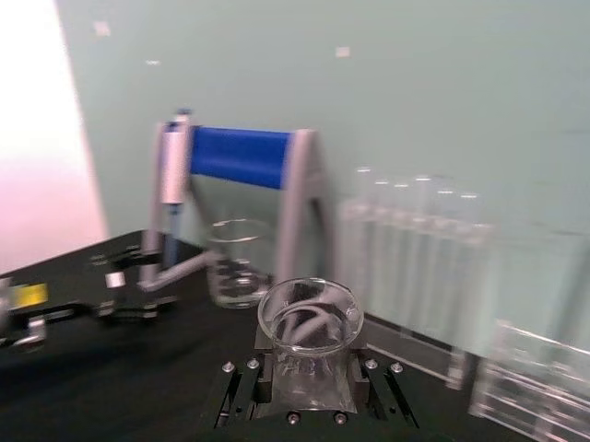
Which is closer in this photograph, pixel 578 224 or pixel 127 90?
pixel 578 224

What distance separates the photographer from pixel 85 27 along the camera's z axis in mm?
796

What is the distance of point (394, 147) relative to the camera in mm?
439

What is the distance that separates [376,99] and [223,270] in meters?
0.33

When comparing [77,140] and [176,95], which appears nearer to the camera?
[176,95]

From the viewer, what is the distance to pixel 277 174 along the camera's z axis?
0.44m

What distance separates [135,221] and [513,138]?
0.83m

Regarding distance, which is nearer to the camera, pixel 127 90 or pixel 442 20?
pixel 442 20

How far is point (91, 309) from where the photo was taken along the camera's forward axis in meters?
0.36

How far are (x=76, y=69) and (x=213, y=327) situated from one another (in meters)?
0.77

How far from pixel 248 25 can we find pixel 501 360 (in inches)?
21.40

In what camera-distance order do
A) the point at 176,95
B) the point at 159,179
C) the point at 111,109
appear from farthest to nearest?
1. the point at 111,109
2. the point at 176,95
3. the point at 159,179

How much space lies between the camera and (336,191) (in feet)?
1.69

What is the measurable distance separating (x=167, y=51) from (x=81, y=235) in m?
0.62

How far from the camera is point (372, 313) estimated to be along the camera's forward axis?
53.1 centimetres

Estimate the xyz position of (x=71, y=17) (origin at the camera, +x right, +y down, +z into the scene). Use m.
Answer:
(-0.503, -0.465, 0.818)

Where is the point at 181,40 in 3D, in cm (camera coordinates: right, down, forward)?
(-18.9, -30.8, 61.1)

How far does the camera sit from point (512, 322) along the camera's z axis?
410 millimetres

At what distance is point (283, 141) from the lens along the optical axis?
429mm

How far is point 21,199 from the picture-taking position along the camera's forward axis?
2.879 ft

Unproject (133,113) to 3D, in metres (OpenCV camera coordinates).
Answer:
(-0.343, -0.232, 0.777)

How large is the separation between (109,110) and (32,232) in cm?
37.9

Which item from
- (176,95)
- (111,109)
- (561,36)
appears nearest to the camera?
(561,36)
